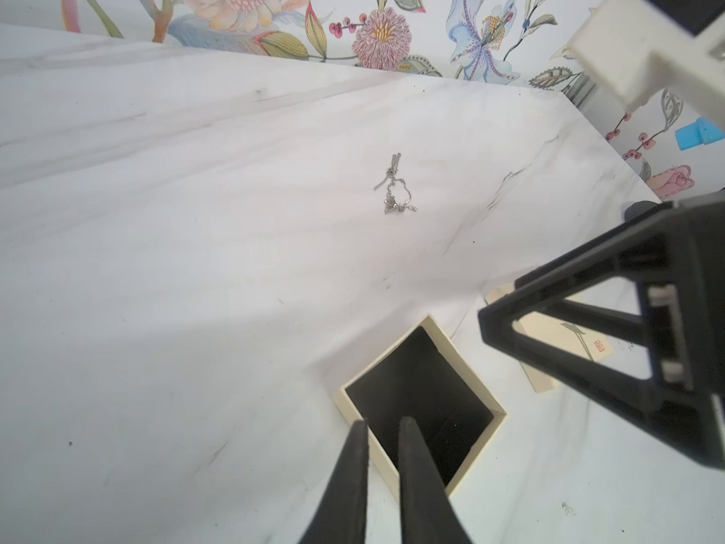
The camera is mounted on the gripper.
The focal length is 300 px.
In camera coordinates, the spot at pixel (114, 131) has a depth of 29 cm.
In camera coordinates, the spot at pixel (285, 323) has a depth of 23 cm.
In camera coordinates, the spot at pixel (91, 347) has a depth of 20 cm.
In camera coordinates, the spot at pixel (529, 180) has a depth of 40 cm.
